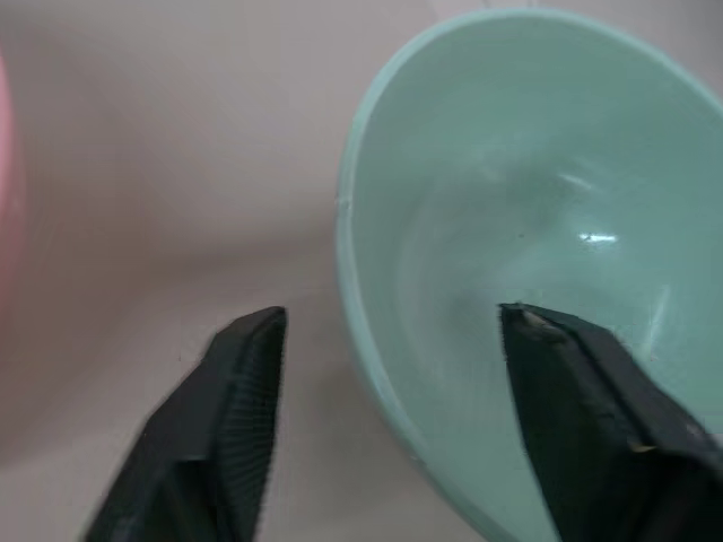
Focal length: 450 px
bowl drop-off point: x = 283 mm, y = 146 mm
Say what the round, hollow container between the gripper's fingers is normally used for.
Holding food
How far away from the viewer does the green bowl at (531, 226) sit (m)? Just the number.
0.158
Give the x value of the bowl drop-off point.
283 mm
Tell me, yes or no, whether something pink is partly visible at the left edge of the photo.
Yes, there is
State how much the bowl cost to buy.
Can't tell from the photo
